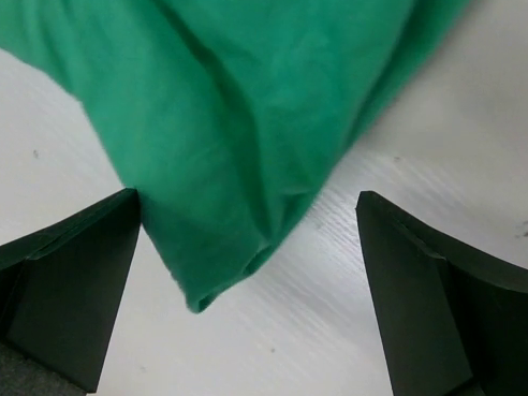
**Question:** How close are the fingertips to the T-shirt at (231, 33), distance-wise, in centimeters?
**Answer:** 6.3 centimetres

